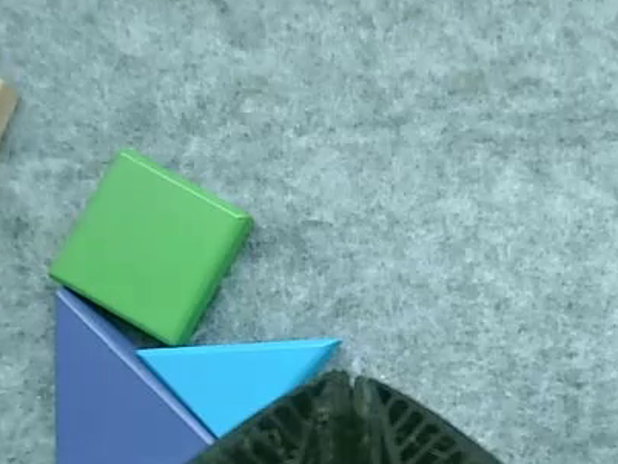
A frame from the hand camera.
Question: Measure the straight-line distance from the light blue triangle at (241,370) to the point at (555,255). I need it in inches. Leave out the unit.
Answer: 3.1

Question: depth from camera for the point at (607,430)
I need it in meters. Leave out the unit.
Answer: 0.150

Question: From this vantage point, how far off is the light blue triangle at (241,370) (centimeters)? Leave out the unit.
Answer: 15.7

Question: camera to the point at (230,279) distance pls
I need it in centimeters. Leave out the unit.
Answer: 17.1

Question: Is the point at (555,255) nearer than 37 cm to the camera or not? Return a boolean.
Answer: true

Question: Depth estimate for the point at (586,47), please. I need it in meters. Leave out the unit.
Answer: 0.168

